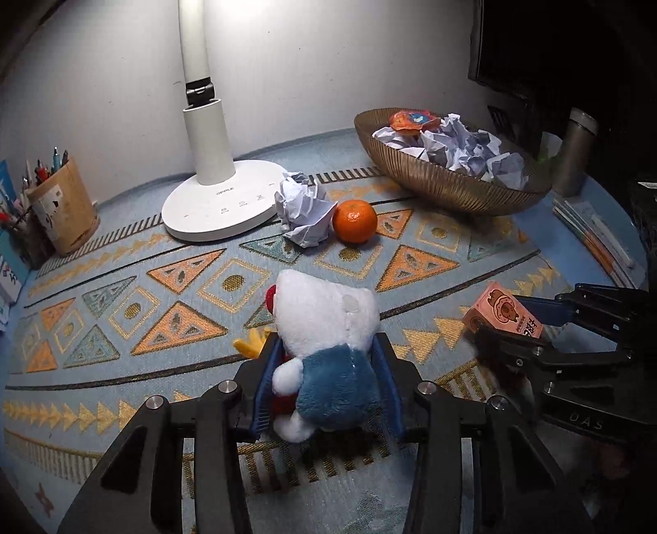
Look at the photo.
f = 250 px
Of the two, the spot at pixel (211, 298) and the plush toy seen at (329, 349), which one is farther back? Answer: spot at pixel (211, 298)
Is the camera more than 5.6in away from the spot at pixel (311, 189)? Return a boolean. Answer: true
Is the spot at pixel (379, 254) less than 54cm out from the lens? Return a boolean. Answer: true
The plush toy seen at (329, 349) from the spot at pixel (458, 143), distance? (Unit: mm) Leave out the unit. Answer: 236
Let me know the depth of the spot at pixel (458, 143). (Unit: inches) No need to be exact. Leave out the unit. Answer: 8
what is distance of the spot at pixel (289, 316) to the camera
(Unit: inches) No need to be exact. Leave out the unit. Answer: 4
